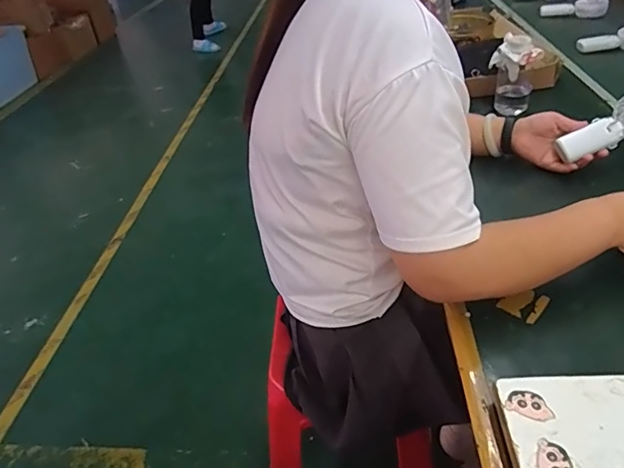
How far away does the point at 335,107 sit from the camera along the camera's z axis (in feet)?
1.668

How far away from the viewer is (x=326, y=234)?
0.632 meters

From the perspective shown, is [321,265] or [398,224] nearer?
[398,224]

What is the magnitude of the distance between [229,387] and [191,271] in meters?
0.634

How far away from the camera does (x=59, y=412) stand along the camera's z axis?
4.807 feet

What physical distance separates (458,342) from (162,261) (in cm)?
168.1

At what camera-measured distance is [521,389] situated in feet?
1.512

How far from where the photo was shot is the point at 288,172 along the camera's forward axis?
595 millimetres

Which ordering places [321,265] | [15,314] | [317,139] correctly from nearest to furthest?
1. [317,139]
2. [321,265]
3. [15,314]

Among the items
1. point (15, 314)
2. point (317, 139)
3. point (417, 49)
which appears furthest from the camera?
point (15, 314)

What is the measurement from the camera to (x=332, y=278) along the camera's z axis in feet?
2.172

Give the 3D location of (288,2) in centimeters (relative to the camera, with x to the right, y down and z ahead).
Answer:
(-2.8, -27.7, 56.1)

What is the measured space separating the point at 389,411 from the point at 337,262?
275 mm

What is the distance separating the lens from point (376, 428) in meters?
0.785

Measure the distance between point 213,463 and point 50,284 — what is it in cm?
109.1

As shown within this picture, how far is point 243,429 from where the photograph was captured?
4.388ft

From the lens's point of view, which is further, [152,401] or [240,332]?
[240,332]

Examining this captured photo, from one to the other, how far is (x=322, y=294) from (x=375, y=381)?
0.524ft

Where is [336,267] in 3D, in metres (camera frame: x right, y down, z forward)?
(0.034, 0.045, 0.655)

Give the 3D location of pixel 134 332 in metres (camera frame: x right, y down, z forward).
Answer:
(-0.629, 0.350, 1.725)

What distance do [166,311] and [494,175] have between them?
1.332 meters

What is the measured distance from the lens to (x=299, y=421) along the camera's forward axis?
0.853 m

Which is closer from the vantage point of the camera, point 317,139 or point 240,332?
point 317,139
